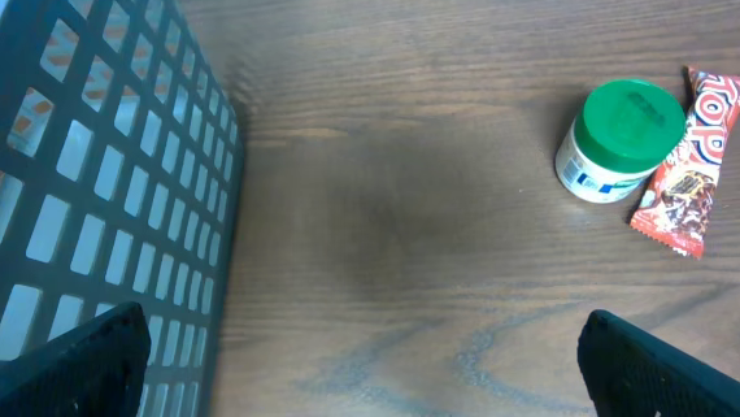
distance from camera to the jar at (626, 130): 288 millimeters.
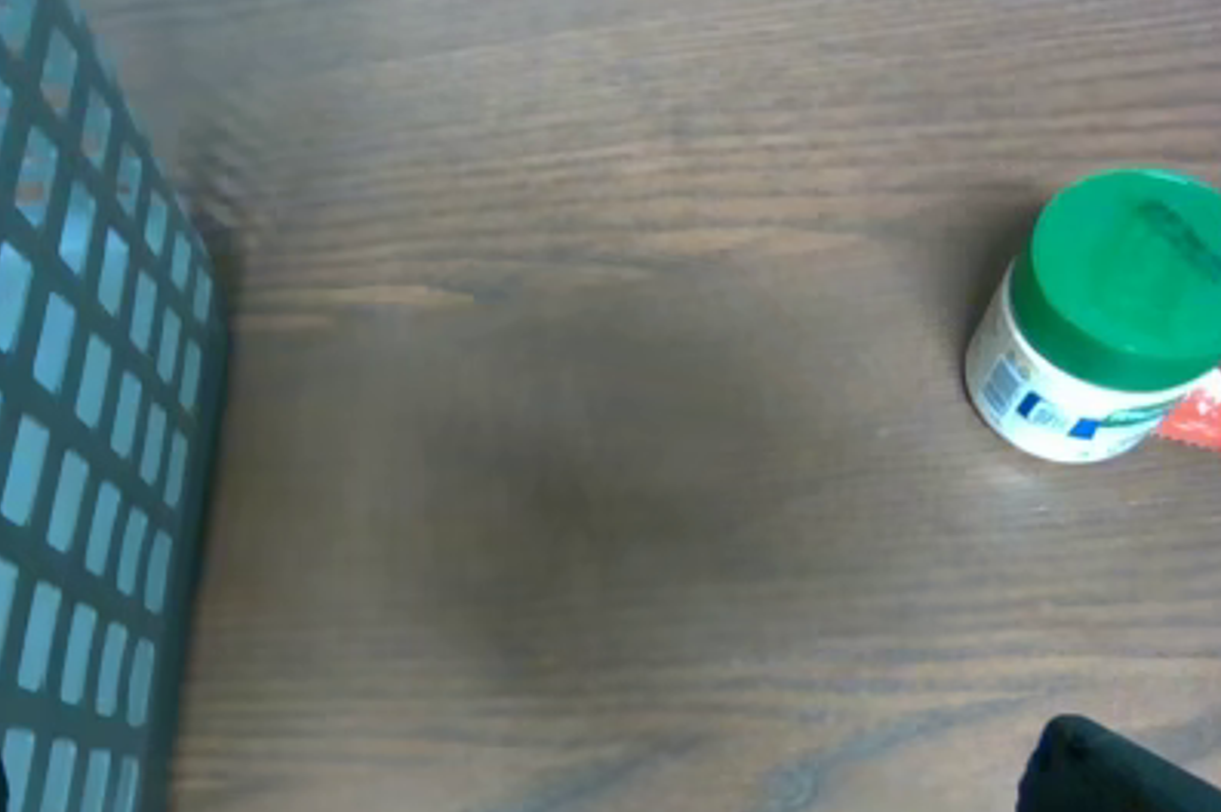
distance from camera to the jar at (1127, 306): 286 millimeters.
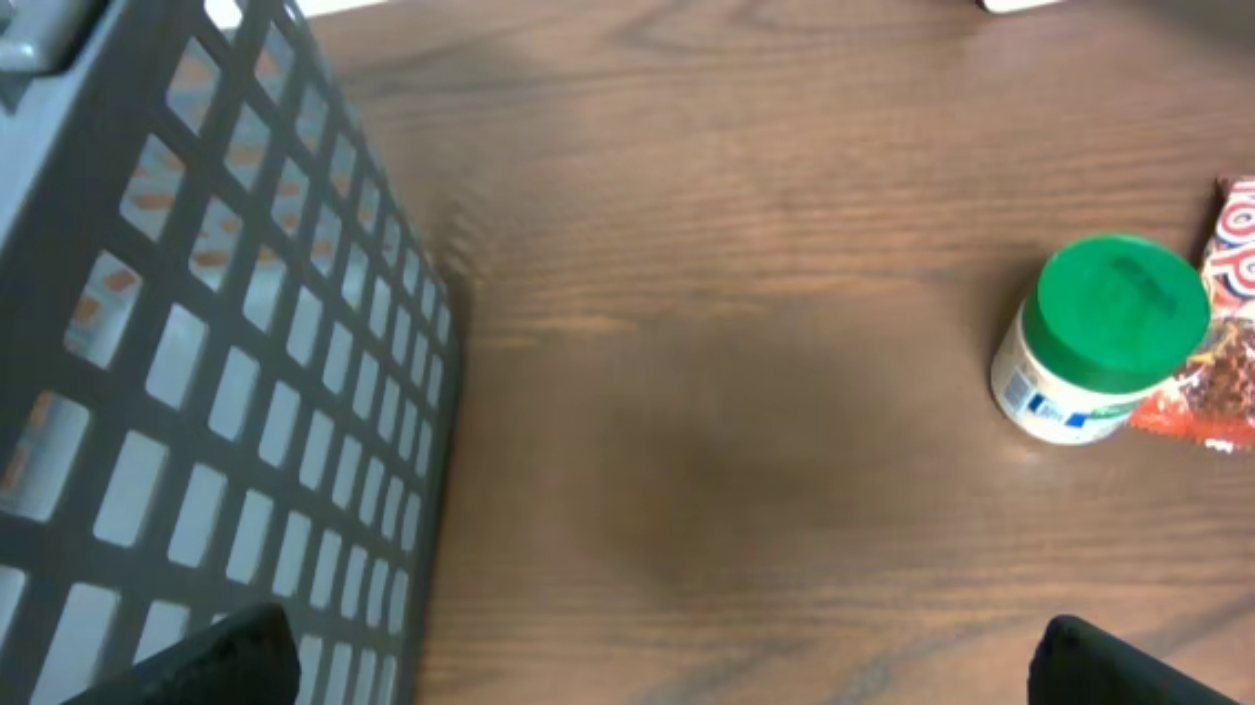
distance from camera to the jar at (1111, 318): 287 millimeters.
